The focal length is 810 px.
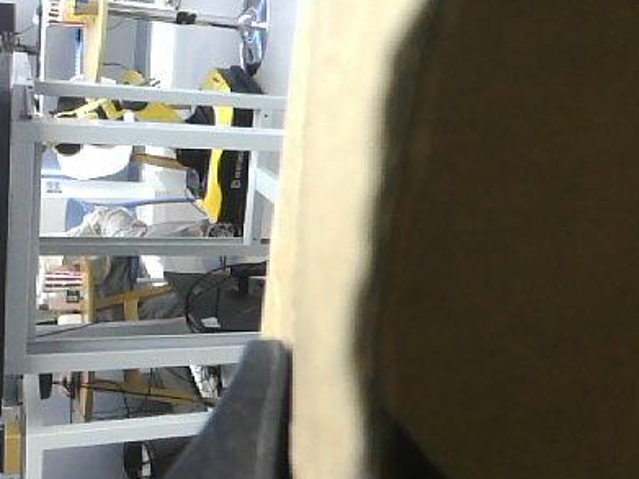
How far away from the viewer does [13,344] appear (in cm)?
232.2

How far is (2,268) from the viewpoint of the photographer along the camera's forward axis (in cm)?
221.8

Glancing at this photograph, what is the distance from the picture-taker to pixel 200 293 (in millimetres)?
3360

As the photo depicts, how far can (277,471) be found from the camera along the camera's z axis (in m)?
0.09

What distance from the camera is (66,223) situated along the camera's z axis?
4.68m

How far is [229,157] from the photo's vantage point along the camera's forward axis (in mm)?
4132
